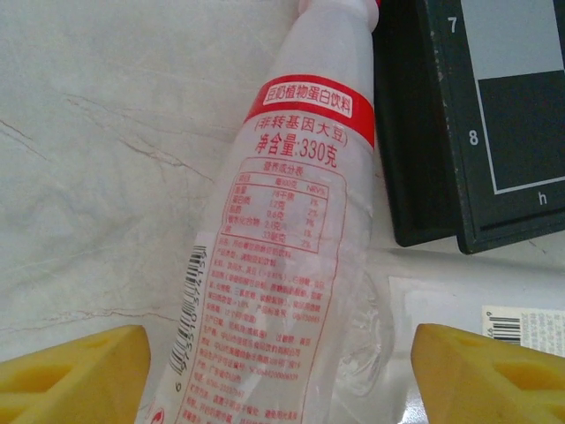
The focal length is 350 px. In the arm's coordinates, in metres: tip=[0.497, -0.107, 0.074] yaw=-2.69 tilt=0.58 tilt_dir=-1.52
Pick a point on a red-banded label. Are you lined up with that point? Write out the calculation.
Red-banded label: at (296, 256)
Where the gripper would land: (280, 344)
Gap right in the image ≈ 0.002 m
Gap up in the image ≈ 0.023 m
Image right, in the arm's axes = (cos(yaw), sin(yaw)) = (cos(-2.69), sin(-2.69)) = (-0.900, -0.436)
Image up, in the arm's axes = (-sin(yaw), cos(yaw)) = (0.436, -0.900)
Move = gap right × image right + gap up × image up = 0.002 × (-0.900, -0.436) + 0.023 × (0.436, -0.900) = (0.008, -0.022) m
Target = tip + move = (0.497, -0.107) + (0.008, -0.022) = (0.505, -0.129) m
Distance to move = √(0.008² + (-0.022)²) = 0.023 m
Lined up (within 0.02 m)? 0.023 ≥ 0.02, so no
